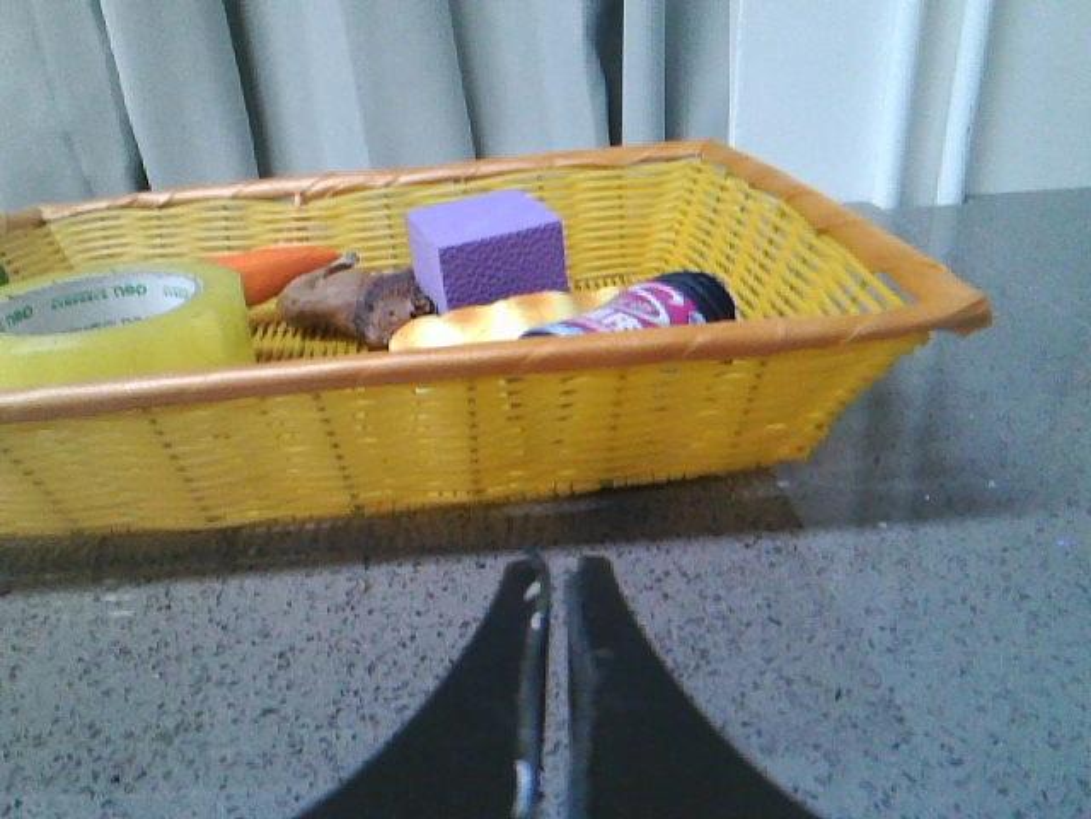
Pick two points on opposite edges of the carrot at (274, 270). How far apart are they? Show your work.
Physical span: about 2.6 cm
Edge pixels: (270, 246), (279, 294)
Apparent span = sqrt((279 - 270)^2 + (294 - 246)^2) = 49 px
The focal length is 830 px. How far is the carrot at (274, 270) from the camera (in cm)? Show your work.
Depth = focal length * physical span / apparent span = 830 * 2.6 / 49 = 44.0 cm
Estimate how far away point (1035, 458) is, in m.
0.302
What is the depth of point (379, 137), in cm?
59.8
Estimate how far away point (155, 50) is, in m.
0.558
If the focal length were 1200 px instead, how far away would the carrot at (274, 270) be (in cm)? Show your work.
Depth = focal length * physical span / apparent span = 1200 * 2.6 / 49 = 63.7 cm
